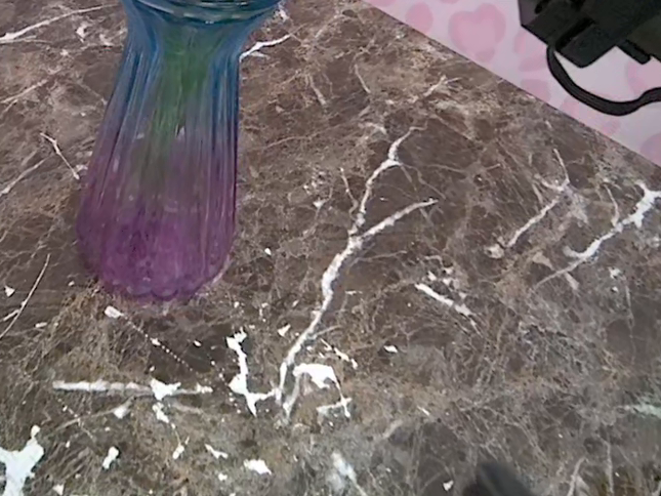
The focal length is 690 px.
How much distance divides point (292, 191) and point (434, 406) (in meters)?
0.177

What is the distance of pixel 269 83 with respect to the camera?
0.628 m

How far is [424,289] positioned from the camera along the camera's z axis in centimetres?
52.9

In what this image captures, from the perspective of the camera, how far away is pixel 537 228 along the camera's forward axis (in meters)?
0.606

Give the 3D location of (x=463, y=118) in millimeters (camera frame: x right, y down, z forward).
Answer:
(118, -117, 673)

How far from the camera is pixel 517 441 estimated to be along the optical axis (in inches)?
18.84

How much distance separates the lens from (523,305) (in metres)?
0.549

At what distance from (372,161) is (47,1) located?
13.59 inches

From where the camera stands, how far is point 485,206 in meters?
0.605

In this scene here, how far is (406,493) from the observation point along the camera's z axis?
434 millimetres

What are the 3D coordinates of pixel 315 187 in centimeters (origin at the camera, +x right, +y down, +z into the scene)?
(-1.6, -4.8, 56.2)

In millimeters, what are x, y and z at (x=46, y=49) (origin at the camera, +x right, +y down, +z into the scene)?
(-257, -166, 571)

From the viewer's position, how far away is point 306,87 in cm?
64.0

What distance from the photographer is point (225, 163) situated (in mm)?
392
